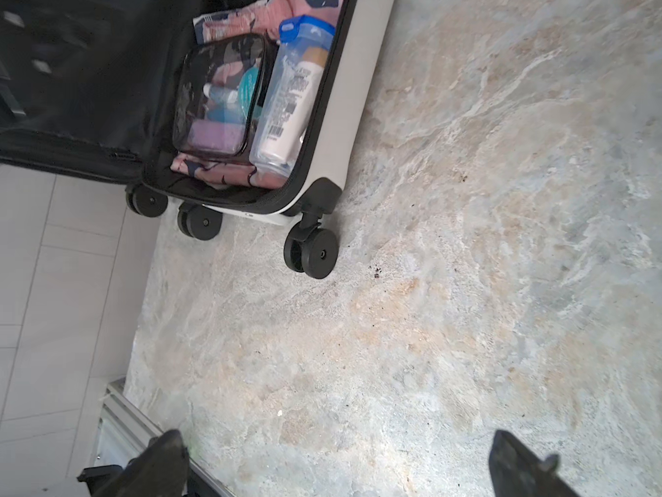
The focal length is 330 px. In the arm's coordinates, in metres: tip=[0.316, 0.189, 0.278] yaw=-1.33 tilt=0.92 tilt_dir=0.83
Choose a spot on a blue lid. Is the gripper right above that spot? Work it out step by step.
Blue lid: pixel (289, 25)
Going straight down, the gripper lands at: (496, 381)
Offset right in the picture ≈ -0.133 m
Offset up in the picture ≈ 0.334 m
Picture right, in the arm's axes = (cos(yaw), sin(yaw)) = (cos(-1.33), sin(-1.33)) = (0.238, -0.971)
Picture up, in the arm's axes = (-sin(yaw), cos(yaw)) = (0.971, 0.238)
Move = offset right * picture right + offset up * picture up = -0.133 * (0.238, -0.971) + 0.334 * (0.971, 0.238) = (0.293, 0.209) m
Target = tip + move = (0.316, 0.189) + (0.293, 0.209) = (0.609, 0.398) m
Length of the move = sqrt(0.293^2 + 0.209^2) = 0.360 m
Lined up (within 0.02 m)? 0.360 >= 0.02, so no
